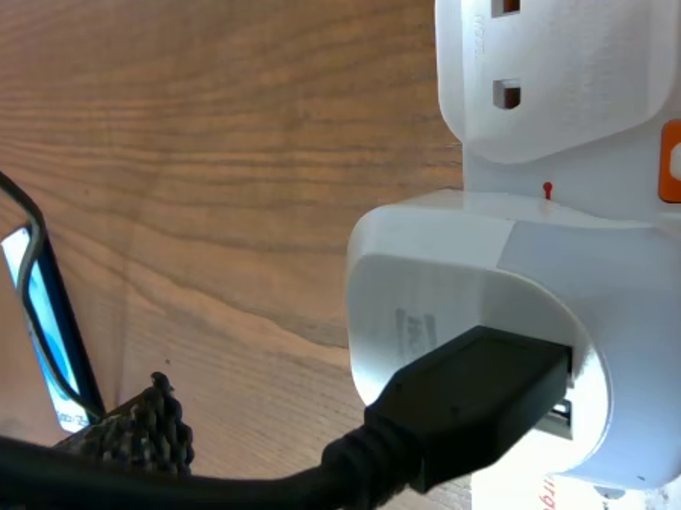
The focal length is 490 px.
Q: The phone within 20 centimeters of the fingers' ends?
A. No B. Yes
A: A. No
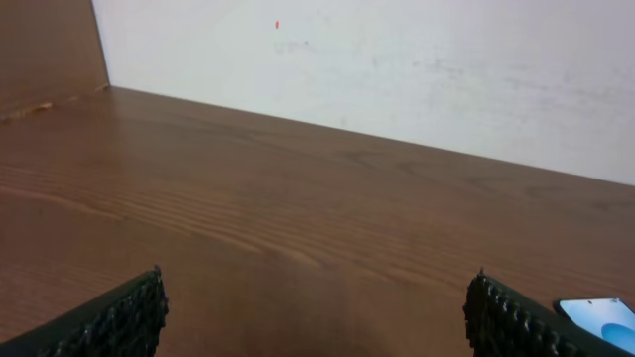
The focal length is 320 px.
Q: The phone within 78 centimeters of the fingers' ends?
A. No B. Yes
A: B. Yes
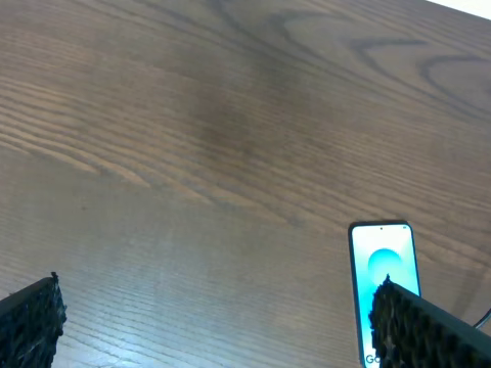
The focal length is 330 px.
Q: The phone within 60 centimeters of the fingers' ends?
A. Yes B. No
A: A. Yes
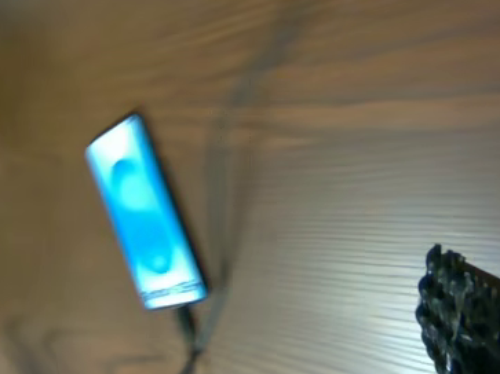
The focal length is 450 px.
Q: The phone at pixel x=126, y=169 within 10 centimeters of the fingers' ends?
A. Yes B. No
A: B. No
